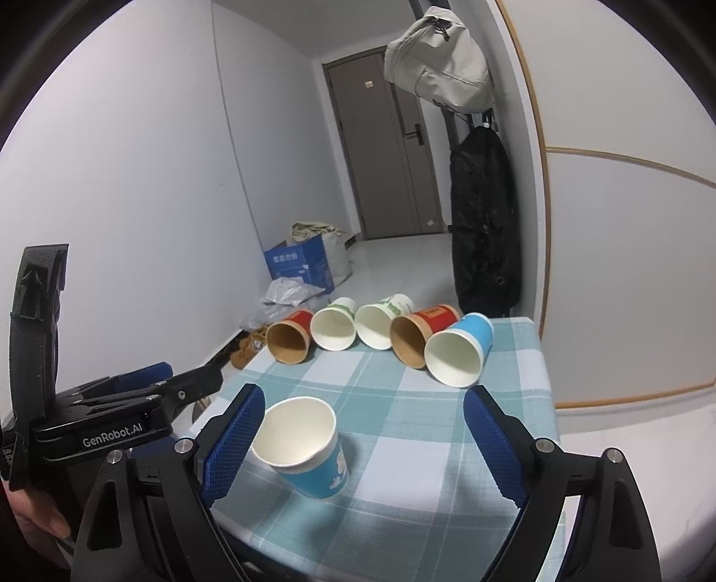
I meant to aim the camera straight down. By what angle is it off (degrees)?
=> 69°
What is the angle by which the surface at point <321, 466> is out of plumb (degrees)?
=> 6°
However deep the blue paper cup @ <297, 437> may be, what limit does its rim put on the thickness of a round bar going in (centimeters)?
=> 6 cm
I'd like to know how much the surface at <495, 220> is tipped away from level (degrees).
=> 85°
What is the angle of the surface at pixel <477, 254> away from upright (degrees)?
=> 2°
